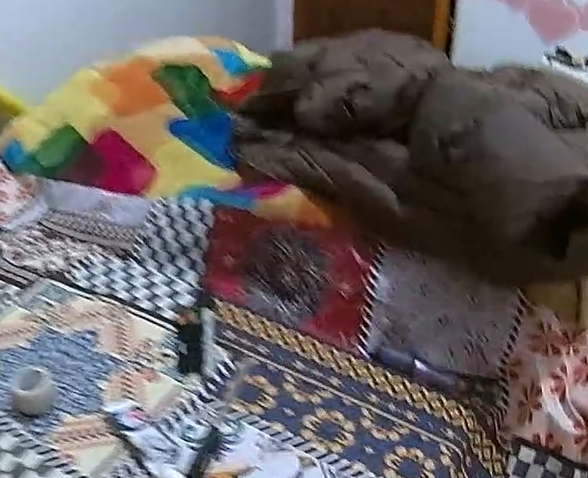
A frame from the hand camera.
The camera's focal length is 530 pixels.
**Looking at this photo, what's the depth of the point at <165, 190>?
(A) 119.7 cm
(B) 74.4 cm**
(B) 74.4 cm

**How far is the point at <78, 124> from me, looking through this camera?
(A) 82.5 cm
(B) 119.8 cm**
(A) 82.5 cm

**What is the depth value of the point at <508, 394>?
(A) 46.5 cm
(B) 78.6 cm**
(A) 46.5 cm

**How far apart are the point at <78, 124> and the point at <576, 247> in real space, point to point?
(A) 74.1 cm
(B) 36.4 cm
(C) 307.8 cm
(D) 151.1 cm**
(A) 74.1 cm

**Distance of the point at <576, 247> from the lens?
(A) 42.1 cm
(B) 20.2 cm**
(A) 42.1 cm

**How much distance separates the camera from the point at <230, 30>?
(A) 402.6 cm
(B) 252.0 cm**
(B) 252.0 cm

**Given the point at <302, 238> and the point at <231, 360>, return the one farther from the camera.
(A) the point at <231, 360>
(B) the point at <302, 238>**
(B) the point at <302, 238>

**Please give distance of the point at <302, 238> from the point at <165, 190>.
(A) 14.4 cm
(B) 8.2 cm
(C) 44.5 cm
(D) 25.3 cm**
(D) 25.3 cm

